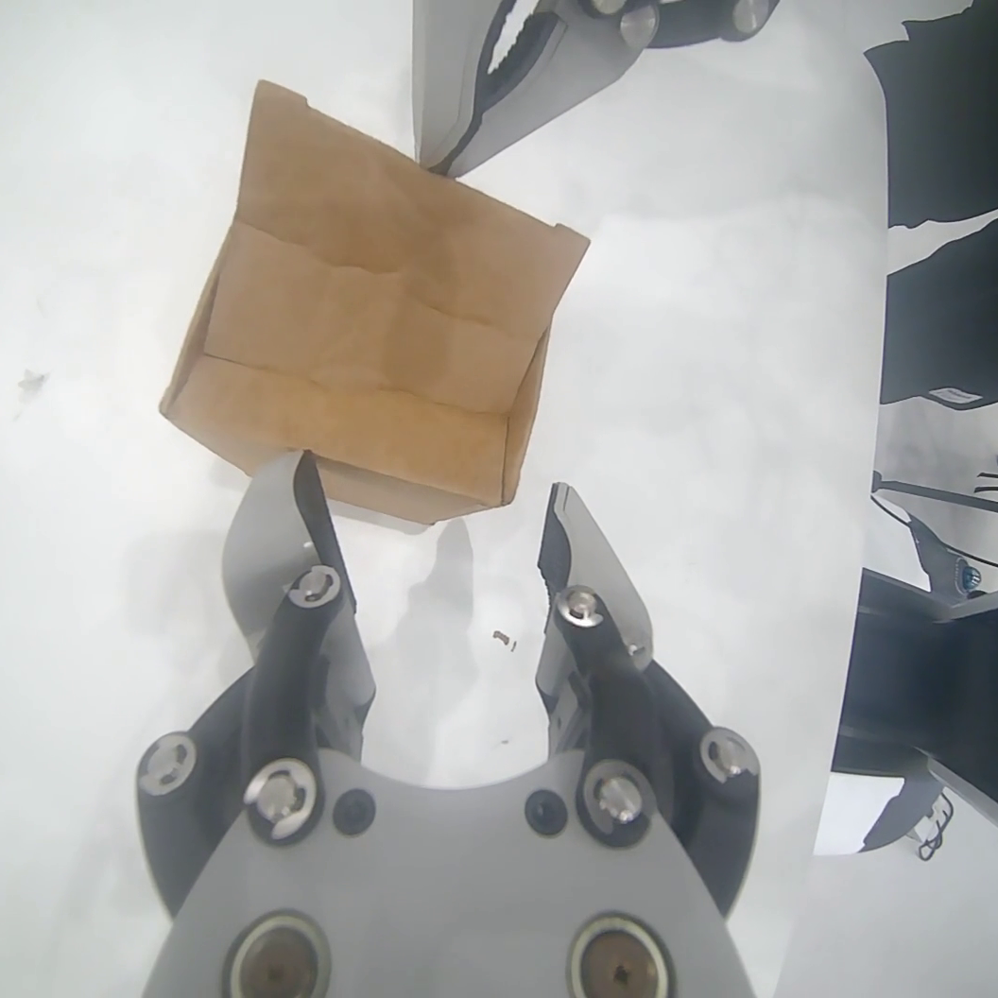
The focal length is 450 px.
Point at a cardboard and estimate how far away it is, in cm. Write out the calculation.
Pixel: (371, 323)
Edge pixels: (215, 265), (543, 364)
Size in the image = √((543 - 215)² + (364 - 265)²) = 343 px
True size ≈ 8.4 cm
Depth = focal length × true size / size in the image = 450 × 8.4 / 343 = 11.0 cm
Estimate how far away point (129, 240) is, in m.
0.17
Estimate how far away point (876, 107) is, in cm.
31.4
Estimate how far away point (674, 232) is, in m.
0.24
